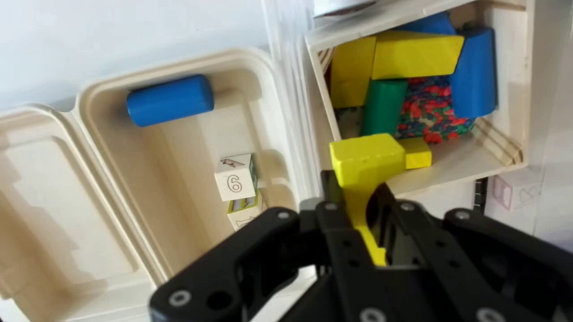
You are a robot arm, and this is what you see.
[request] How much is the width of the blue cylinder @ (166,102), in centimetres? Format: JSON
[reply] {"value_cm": 2.9}
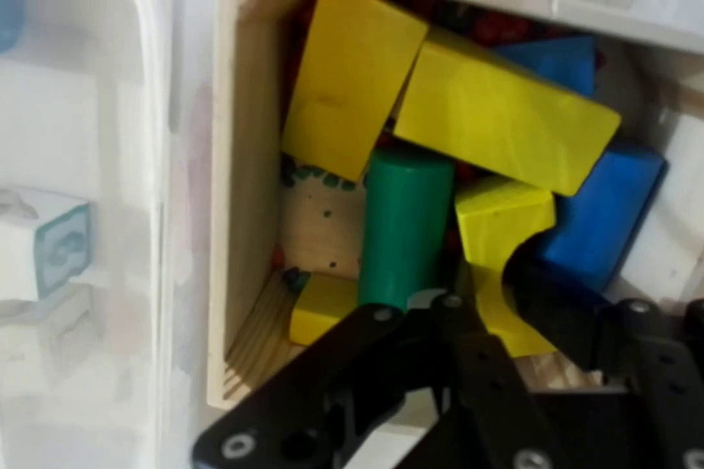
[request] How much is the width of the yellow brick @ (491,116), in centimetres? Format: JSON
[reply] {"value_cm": 3.0}
